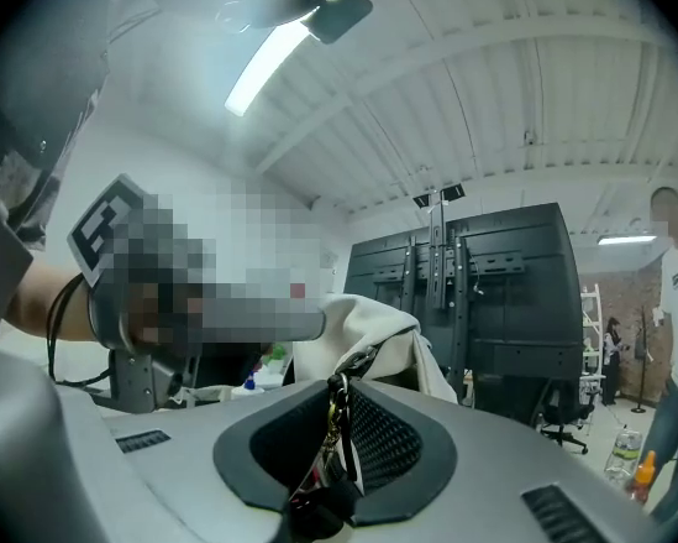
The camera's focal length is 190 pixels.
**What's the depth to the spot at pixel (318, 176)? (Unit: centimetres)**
Close to 248.5 centimetres.

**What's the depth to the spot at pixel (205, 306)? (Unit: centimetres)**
Maybe 9.0 centimetres.

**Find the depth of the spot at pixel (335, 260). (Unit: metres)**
About 2.871 metres from the camera.

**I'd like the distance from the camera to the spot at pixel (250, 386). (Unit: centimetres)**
Around 43.0 centimetres.

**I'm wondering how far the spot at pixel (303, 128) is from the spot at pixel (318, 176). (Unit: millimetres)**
Just about 888 millimetres.

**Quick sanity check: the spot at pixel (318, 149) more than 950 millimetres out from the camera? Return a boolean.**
True

